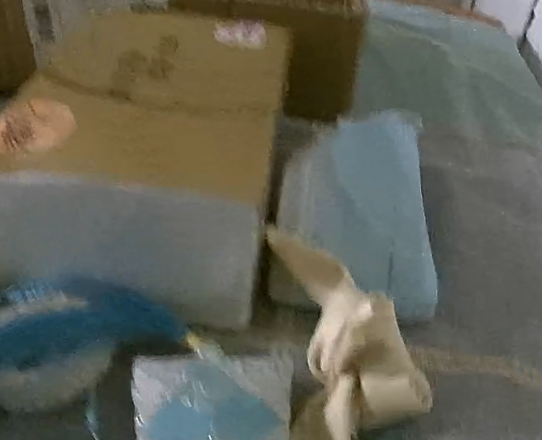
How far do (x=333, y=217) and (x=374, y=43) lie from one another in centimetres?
21.7

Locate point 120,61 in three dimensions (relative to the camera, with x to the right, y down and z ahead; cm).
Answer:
(-5.6, -6.2, 22.2)

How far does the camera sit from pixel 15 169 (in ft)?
0.558

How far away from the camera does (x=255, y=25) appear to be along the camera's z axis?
257 millimetres

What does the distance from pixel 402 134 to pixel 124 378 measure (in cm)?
14.2

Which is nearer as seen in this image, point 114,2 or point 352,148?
point 352,148

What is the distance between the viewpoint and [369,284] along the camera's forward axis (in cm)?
20.2

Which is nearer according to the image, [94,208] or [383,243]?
[94,208]

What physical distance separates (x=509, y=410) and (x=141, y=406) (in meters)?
0.121

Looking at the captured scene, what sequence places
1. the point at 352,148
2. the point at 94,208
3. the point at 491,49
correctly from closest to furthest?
the point at 94,208, the point at 352,148, the point at 491,49

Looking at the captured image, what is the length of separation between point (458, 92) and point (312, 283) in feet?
0.699

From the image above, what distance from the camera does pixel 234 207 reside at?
6.67 inches

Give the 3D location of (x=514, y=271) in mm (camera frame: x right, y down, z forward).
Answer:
(100, 18, 235)

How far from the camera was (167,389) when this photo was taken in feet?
0.540

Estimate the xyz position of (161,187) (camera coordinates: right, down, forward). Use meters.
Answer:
(-0.031, -0.010, 0.169)

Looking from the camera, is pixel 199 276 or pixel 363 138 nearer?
pixel 199 276

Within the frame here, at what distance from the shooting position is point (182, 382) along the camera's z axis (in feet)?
0.543

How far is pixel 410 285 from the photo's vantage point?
0.674 feet

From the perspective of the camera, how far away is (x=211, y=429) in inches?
5.97

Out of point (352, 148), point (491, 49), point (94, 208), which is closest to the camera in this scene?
point (94, 208)

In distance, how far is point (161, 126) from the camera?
0.189 meters

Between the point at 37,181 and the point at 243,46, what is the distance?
107 millimetres

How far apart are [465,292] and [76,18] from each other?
219 millimetres
